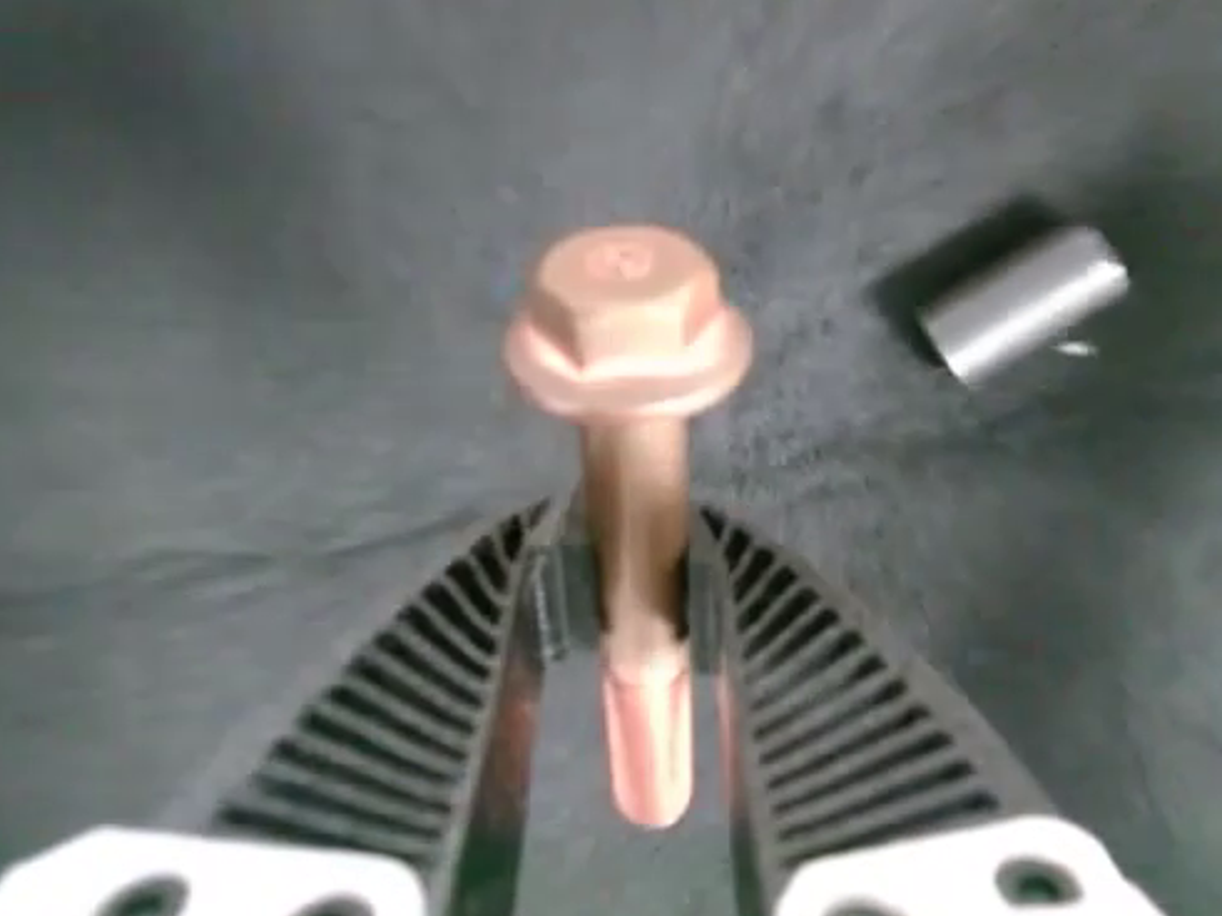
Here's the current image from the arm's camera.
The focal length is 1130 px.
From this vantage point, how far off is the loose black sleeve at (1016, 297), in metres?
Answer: I'd say 0.199 m.
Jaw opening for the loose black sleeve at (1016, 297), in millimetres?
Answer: I'd say 16 mm.
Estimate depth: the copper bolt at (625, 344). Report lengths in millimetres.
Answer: Maybe 104 mm.
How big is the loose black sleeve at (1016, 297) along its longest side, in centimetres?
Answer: My estimate is 3.5 cm.
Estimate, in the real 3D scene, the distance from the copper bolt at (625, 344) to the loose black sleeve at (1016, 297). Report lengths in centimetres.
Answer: About 11.4 cm.
